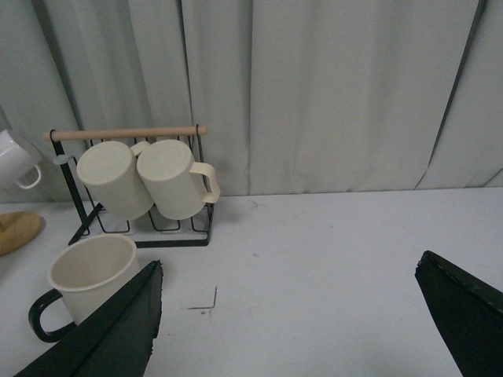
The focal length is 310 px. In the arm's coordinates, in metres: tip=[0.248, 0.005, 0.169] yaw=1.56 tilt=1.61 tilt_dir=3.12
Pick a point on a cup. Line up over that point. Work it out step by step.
Cup: pixel (87, 278)
Spot straight below the gripper: below the image
Error right in the image: about -0.223 m
Error up in the image: about 0.221 m
Image right, in the arm's axes = (cos(yaw), sin(yaw)) = (cos(1.56), sin(1.56)) = (0.011, 1.000)
Image up, in the arm's axes = (-sin(yaw), cos(yaw)) = (-1.000, 0.011)
Move = error right * image right + error up * image up = -0.223 * (0.011, 1.000) + 0.221 * (-1.000, 0.011) = (-0.223, -0.221) m
Target = tip + move = (0.248, 0.005) + (-0.223, -0.221) = (0.025, -0.216) m
Length of the move = sqrt((-0.223)^2 + (-0.221)^2) = 0.314 m
Lined up before moving (within 0.02 m)? 0.314 >= 0.02, so no
